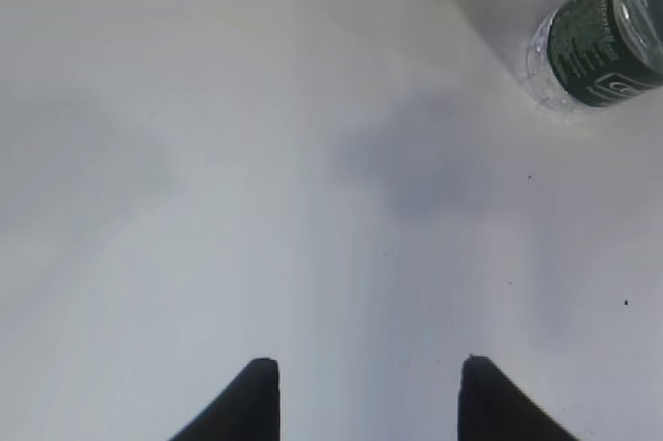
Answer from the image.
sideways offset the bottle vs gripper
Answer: 10.3 centimetres right
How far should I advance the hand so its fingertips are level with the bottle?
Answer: About 16.4 centimetres
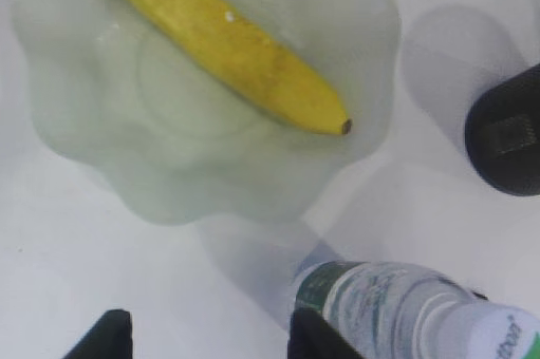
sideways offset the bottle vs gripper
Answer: 7.8 centimetres right
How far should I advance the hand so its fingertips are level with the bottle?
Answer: About 5.0 centimetres
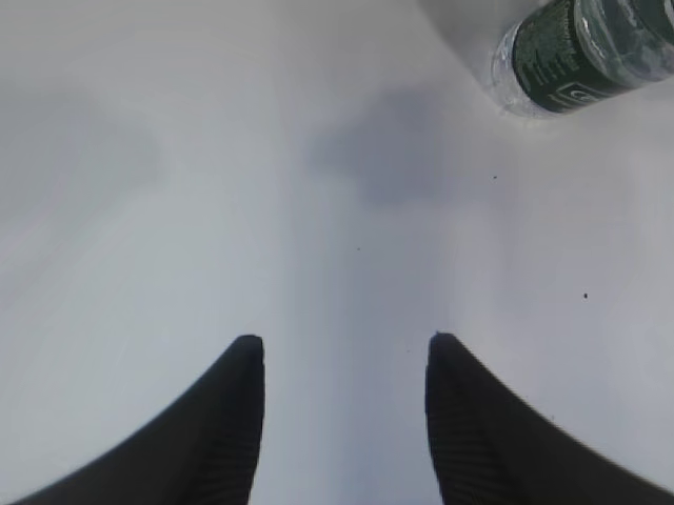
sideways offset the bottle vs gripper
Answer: 10.6 centimetres right
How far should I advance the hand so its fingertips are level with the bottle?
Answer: About 14.9 centimetres
